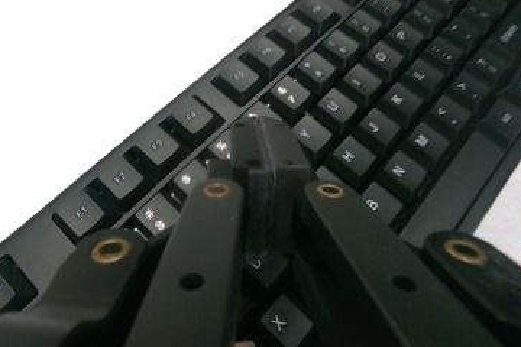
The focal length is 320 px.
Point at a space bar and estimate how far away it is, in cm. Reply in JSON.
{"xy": [450, 198], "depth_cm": 12.3}
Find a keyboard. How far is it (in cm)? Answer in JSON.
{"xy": [397, 80], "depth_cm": 14.4}
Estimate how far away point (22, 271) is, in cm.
10.9
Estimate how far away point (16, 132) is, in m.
0.149
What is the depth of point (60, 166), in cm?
14.3
